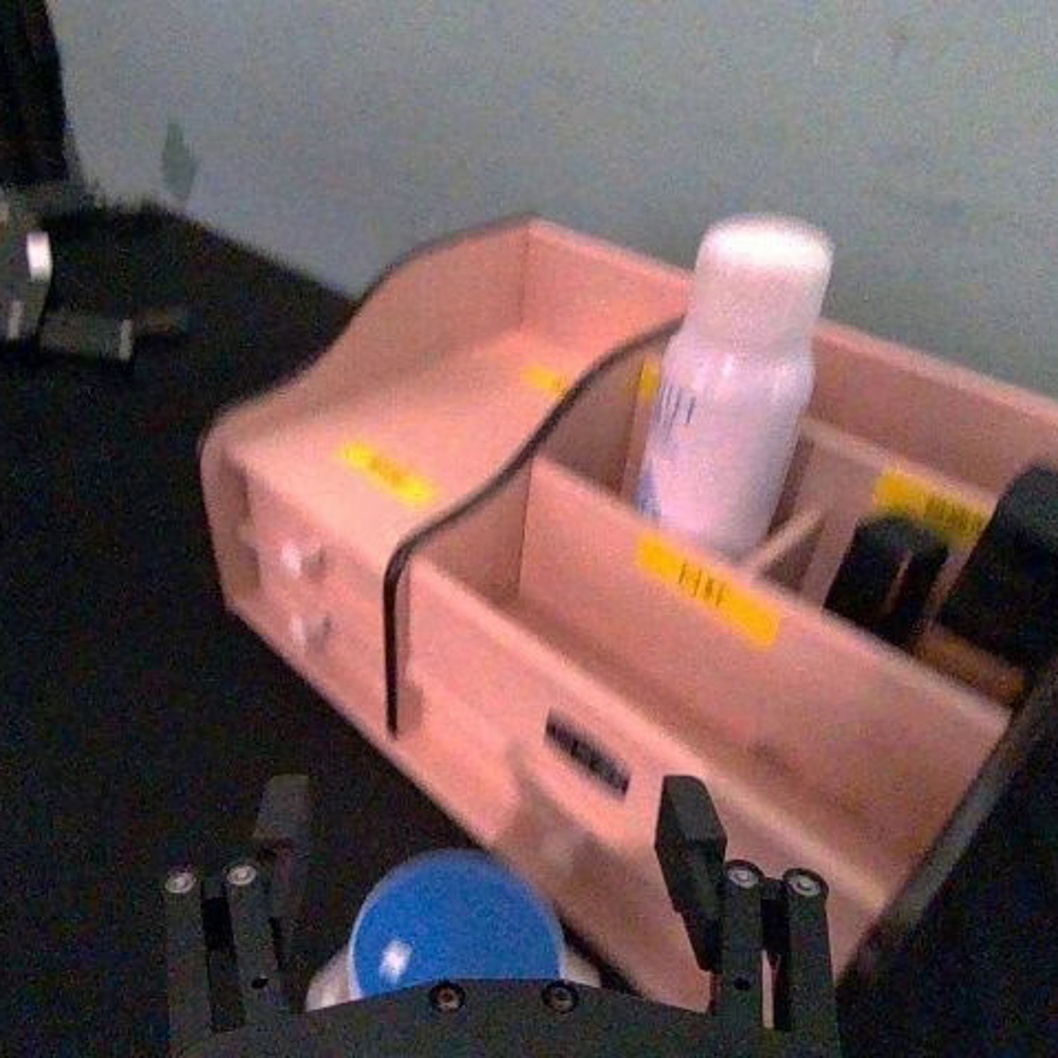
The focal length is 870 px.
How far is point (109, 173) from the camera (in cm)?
90.0
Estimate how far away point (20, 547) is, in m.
0.42
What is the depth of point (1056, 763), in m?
0.33
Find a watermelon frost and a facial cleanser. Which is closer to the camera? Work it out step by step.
Watermelon frost: pixel (450, 937), depth ≈ 21.8 cm
Facial cleanser: pixel (737, 386), depth ≈ 24.3 cm
Depths: 21.8 < 24.3
Closer to the camera: watermelon frost
